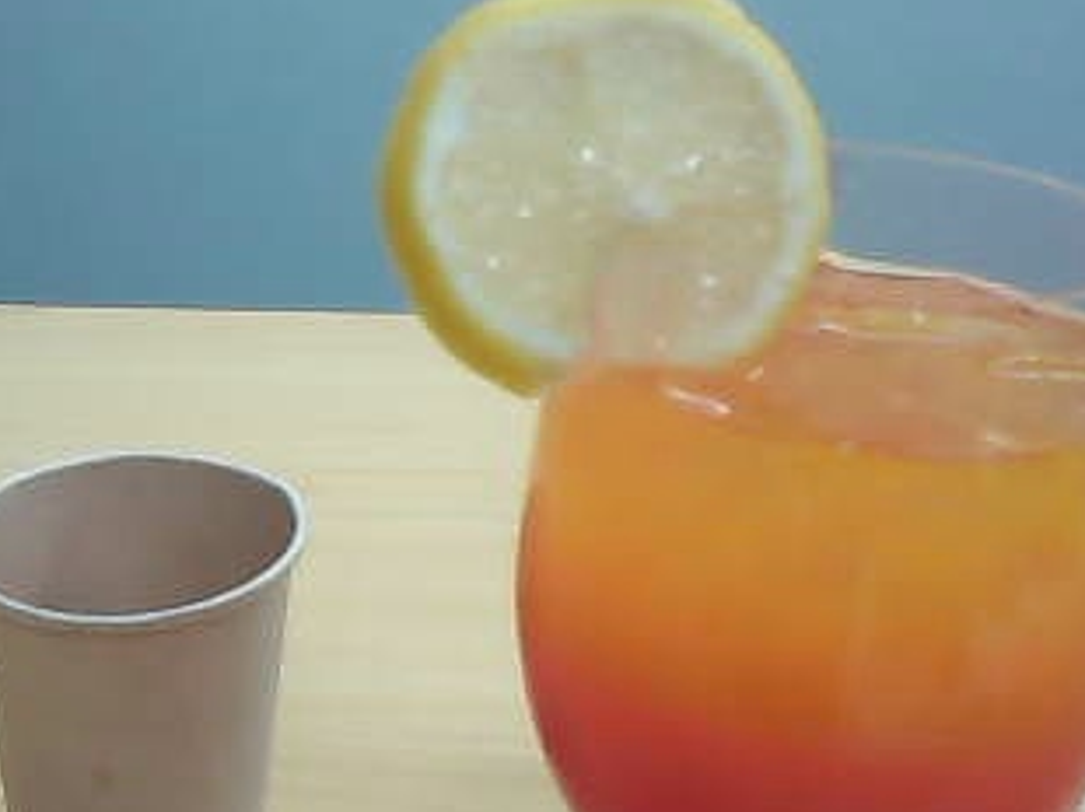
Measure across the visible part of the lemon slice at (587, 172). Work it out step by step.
True size ≈ 5.2 cm
Edges: (384, 206), (819, 135)
Size in the image = √((819 - 384)² + (206 - 135)²) = 441 px
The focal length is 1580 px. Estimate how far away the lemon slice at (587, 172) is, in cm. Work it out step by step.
Depth = focal length · true size / size in the image = 1580 · 5.2 / 441 = 18.6 cm
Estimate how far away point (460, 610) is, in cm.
49.4
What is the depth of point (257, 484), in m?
0.36
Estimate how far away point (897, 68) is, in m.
0.71
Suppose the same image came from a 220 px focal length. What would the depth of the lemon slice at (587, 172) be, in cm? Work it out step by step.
Depth = focal length · true size / size in the image = 220 · 5.2 / 441 = 2.6 cm
